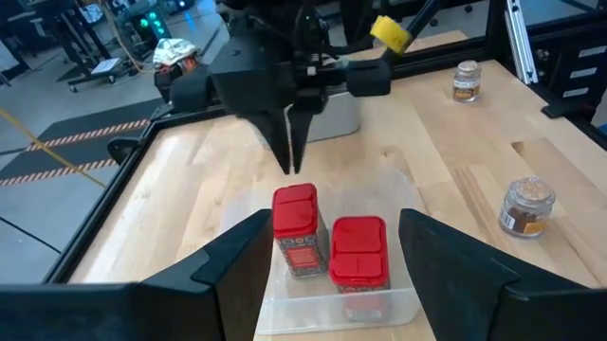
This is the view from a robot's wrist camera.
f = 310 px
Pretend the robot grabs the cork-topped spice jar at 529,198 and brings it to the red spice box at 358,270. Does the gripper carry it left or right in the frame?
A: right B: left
B
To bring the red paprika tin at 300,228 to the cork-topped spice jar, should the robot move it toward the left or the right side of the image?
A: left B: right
B
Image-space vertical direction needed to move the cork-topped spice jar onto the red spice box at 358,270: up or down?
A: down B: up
A
